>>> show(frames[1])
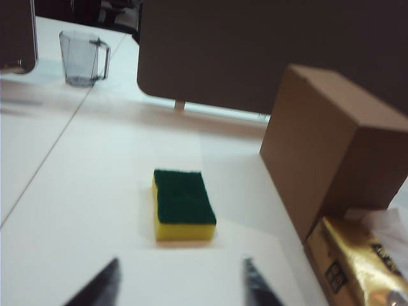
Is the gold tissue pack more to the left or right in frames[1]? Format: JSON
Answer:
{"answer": "right"}
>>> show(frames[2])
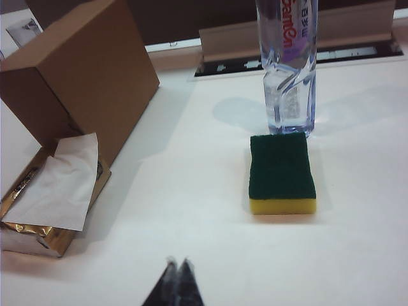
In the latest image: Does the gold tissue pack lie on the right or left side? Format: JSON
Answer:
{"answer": "left"}
